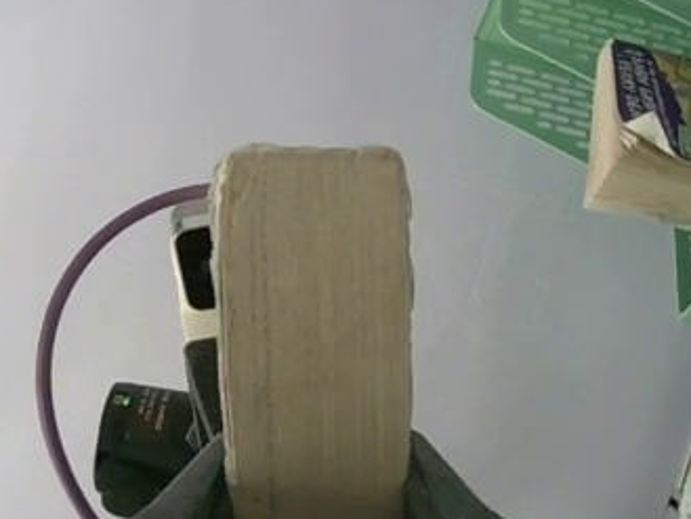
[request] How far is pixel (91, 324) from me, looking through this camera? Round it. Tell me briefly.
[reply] Approximately 34 inches.
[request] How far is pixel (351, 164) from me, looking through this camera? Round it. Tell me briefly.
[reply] Approximately 5 inches.
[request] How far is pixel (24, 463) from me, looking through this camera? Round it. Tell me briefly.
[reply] Approximately 34 inches.
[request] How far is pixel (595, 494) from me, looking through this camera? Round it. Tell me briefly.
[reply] Approximately 36 inches.
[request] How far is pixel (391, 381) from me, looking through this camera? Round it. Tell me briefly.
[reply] Approximately 5 inches.
